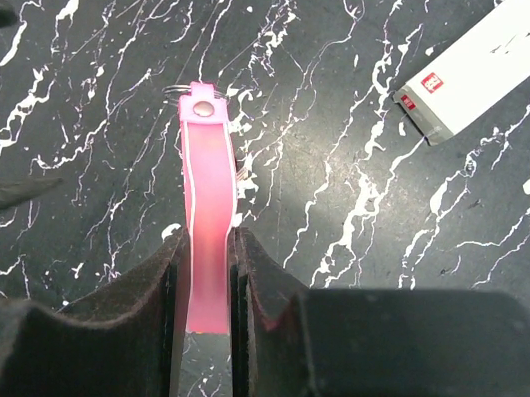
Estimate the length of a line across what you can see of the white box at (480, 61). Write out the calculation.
Physical size ≈ 5.2 cm
Opposite edges: (460, 38), (507, 93)
Apparent size = √((507 − 460)² + (93 − 38)²) = 72 px
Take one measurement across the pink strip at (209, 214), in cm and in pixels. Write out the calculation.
Physical size ≈ 9.7 cm
Opposite edges: (205, 84), (214, 332)
Apparent size = √((214 − 205)² + (332 − 84)²) = 248 px
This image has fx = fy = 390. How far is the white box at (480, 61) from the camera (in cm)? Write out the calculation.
Distance from the camera = focal length × physical size ÷ apparent size = 390 × 5.2 ÷ 72 = 28.2 cm
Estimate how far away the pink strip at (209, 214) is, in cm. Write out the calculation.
Distance from the camera = focal length × physical size ÷ apparent size = 390 × 9.7 ÷ 248 = 15.3 cm
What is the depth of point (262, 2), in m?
0.341
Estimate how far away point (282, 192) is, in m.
0.339
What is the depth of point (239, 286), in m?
0.095
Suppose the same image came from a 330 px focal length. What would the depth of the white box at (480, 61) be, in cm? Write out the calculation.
Distance from the camera = focal length × physical size ÷ apparent size = 330 × 5.2 ÷ 72 = 23.8 cm
